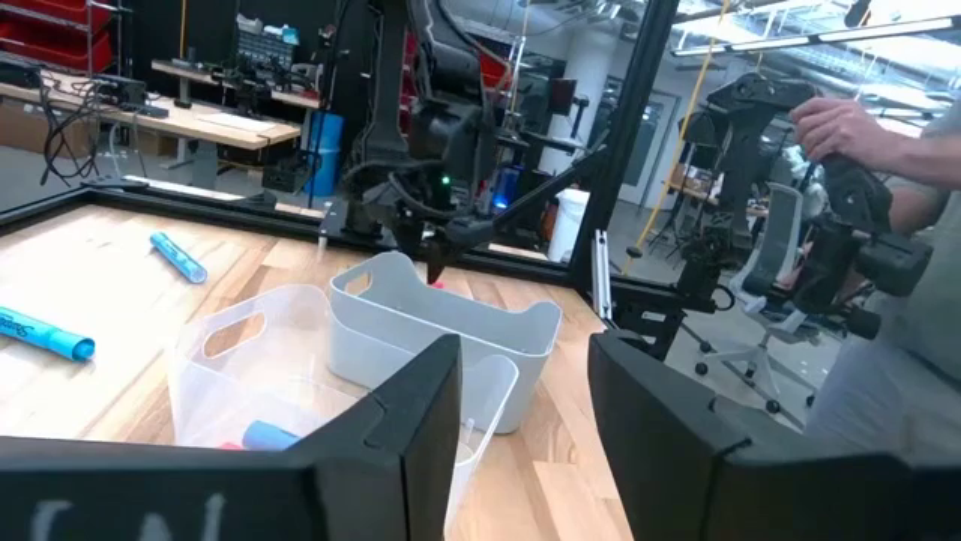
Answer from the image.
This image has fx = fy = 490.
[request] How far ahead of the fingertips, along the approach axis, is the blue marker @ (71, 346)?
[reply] Roughly 21.9 centimetres
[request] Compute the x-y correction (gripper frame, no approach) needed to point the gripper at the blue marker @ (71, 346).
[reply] Left by 31.7 centimetres, down by 11.6 centimetres
